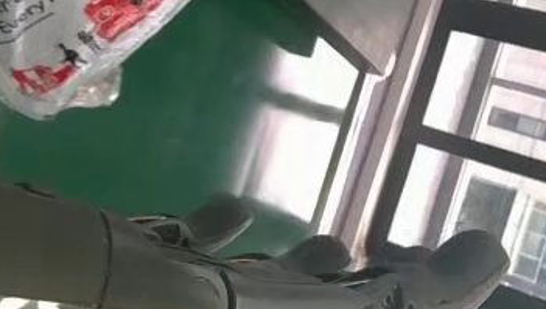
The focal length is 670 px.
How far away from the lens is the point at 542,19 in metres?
3.211

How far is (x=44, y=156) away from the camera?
1.529 feet

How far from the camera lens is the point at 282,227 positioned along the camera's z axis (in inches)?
32.17

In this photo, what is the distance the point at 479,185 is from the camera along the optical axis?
3196 millimetres

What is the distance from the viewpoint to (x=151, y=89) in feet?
1.774

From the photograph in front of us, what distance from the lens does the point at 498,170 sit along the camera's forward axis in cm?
316.7
